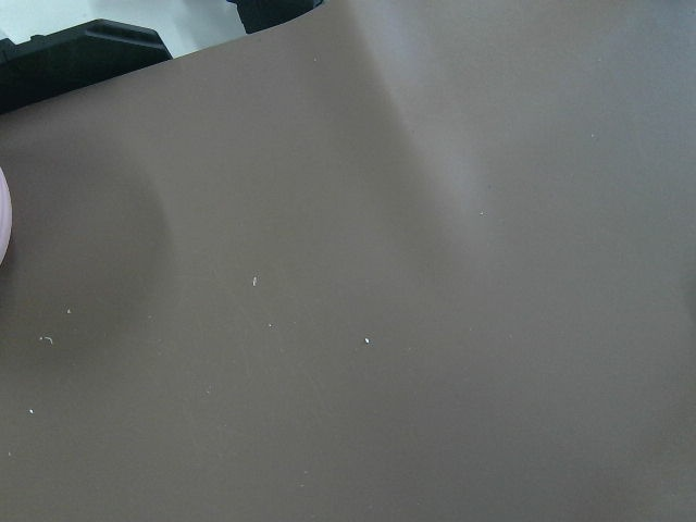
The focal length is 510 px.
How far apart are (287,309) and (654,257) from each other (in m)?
0.30

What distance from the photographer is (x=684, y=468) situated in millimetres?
387

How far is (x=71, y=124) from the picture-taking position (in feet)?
1.37

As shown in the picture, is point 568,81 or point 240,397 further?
point 568,81

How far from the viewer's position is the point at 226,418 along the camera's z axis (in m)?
0.39

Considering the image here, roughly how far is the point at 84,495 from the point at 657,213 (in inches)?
19.75

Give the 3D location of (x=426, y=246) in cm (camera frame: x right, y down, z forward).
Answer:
(6.3, -1.4, 40.8)

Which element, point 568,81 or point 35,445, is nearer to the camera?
point 35,445

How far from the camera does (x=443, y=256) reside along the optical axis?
1.334 ft

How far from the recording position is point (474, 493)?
15.08 inches

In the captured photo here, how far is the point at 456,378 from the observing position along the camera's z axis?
394 millimetres

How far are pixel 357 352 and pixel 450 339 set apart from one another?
74 mm

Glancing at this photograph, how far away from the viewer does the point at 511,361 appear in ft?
1.30

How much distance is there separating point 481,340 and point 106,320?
29.5 centimetres

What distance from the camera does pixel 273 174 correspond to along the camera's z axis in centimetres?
41.4

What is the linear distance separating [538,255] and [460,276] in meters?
0.07

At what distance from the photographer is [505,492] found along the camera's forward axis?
0.38 meters

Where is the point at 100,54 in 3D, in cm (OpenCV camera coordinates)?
(-19.7, -16.6, 40.1)

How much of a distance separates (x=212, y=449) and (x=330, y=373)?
10.6 centimetres

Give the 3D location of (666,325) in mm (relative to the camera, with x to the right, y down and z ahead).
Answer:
(252, 49, 401)

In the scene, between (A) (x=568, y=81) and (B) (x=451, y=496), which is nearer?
(B) (x=451, y=496)
